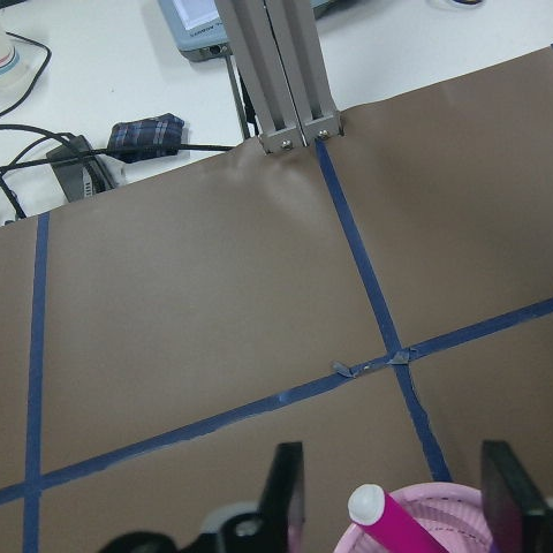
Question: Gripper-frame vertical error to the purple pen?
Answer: down: 3 centimeters

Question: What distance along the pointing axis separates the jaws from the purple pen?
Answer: 3 centimeters

